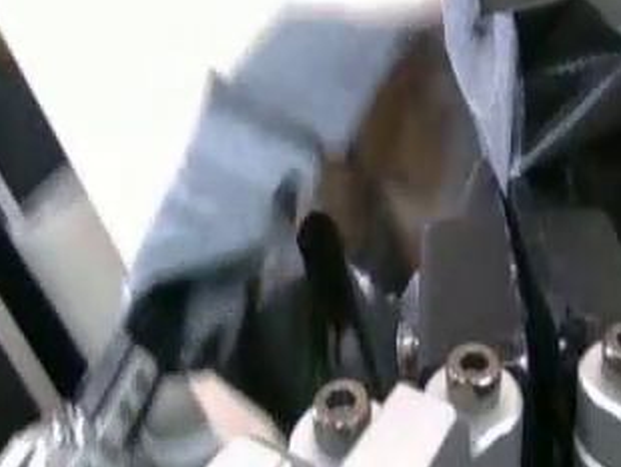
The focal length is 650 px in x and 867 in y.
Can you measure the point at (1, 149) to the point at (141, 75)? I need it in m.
0.866
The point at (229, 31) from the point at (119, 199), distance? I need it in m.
0.238
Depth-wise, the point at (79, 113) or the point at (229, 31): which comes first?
point at (229, 31)
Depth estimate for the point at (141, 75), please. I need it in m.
0.686
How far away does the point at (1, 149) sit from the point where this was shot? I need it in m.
1.430
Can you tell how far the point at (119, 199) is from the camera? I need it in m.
0.775
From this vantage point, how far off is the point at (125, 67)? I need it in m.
0.693
